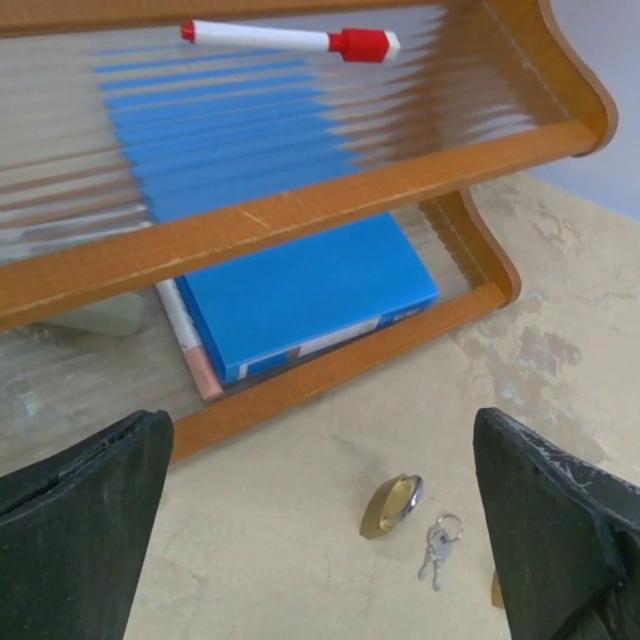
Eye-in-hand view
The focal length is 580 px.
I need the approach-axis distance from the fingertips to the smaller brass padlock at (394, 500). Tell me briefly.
2.7 in or so.
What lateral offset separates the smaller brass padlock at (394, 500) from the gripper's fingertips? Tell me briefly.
1.3 in to the right, approximately.
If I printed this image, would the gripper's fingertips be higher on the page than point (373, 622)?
Yes.
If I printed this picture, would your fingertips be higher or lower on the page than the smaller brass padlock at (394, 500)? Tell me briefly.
The fingertips are higher in the picture.
